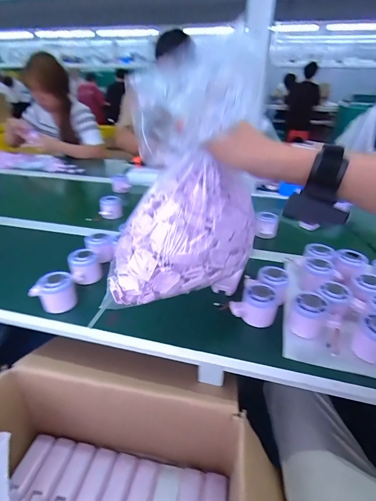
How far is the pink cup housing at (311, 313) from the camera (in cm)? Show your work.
Edge pixels: (308, 292), (308, 339)
Actual size ~ 7.7 cm
Apparent size = 339 - 292 = 47 px
Focal length ~ 290 px
Depth = focal length * actual size / apparent size = 290 * 7.7 / 47 = 47.5 cm
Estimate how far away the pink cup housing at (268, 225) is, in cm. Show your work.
Edge pixels: (267, 211), (267, 239)
Actual size ~ 7.3 cm
Apparent size = 239 - 211 = 28 px
Depth = focal length * actual size / apparent size = 290 * 7.3 / 28 = 75.6 cm
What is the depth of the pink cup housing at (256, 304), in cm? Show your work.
Edge pixels: (231, 301), (269, 326)
Actual size ~ 7.9 cm
Apparent size = sqrt((269 - 231)**2 + (326 - 301)**2) = 45 px
Depth = focal length * actual size / apparent size = 290 * 7.9 / 45 = 50.9 cm
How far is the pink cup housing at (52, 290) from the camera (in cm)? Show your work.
Edge pixels: (27, 294), (77, 294)
Actual size ~ 8.8 cm
Apparent size = 77 - 27 = 50 px
Depth = focal length * actual size / apparent size = 290 * 8.8 / 50 = 51.0 cm
